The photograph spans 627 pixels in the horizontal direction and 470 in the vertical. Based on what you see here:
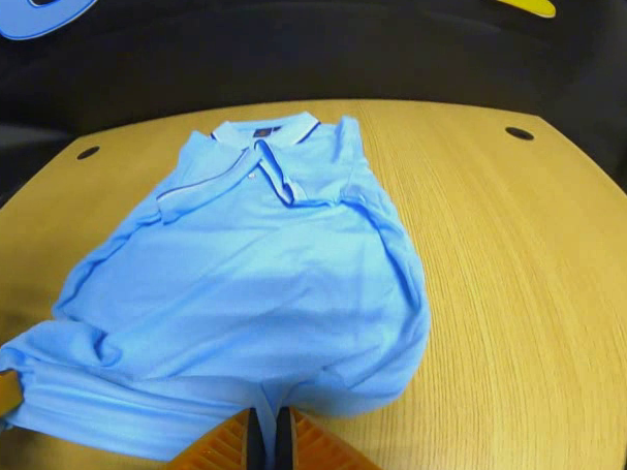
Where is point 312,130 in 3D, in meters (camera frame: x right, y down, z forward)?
(0.003, -0.195, 0.521)

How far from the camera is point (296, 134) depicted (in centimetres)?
51.0

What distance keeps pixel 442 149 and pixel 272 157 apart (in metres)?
0.256

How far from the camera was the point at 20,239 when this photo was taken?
14.62 inches

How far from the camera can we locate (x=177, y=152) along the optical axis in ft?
1.677

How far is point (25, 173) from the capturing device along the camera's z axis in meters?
0.616

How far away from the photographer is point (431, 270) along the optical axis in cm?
27.2

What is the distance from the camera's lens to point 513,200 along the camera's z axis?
352mm

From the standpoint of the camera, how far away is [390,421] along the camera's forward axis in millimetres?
173

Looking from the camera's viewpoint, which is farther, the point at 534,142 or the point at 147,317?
the point at 534,142

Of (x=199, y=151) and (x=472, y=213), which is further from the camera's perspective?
(x=199, y=151)

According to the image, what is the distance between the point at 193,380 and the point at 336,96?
63.8cm

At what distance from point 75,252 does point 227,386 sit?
11.50 inches

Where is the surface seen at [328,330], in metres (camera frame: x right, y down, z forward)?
(0.012, 0.075, 0.223)

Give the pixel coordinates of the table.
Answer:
[555, 301]

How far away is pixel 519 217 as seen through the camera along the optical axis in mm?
325

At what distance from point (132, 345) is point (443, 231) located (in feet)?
0.990

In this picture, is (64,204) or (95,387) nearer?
(95,387)
